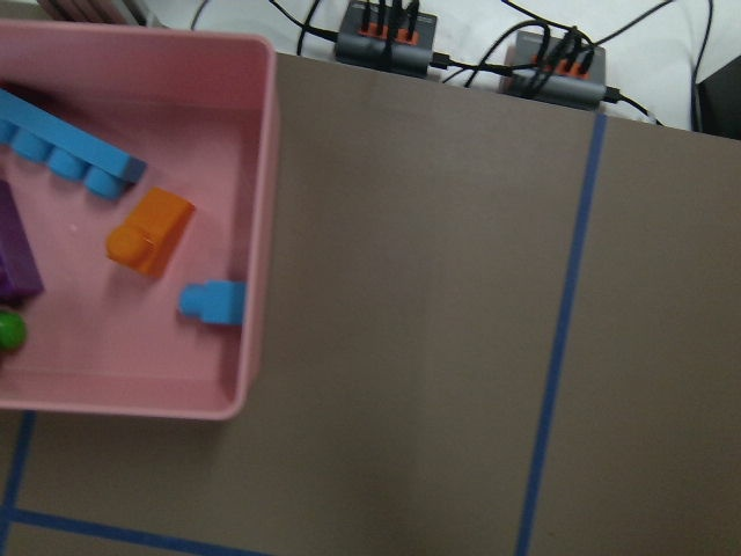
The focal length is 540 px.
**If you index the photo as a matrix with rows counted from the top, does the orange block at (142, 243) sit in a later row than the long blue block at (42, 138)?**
Yes

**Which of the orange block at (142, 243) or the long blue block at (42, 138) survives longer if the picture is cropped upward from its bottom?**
The long blue block

